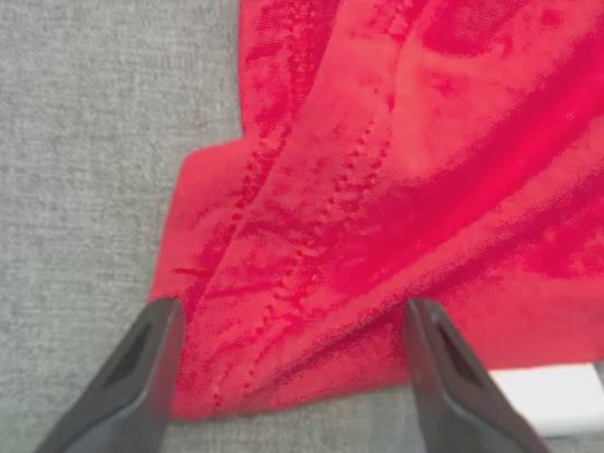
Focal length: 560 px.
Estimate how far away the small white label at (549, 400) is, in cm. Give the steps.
Actual size ≈ 1.4 cm
Opposite edges: (547, 365), (553, 438)
Size in pixels = √((553 − 547)² + (438 − 365)²) = 73 px
Depth = focal length × actual size / size in pixels = 560 × 1.4 / 73 = 10.7 cm
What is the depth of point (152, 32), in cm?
12.0
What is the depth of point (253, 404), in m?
0.100
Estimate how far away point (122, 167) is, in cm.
10.9
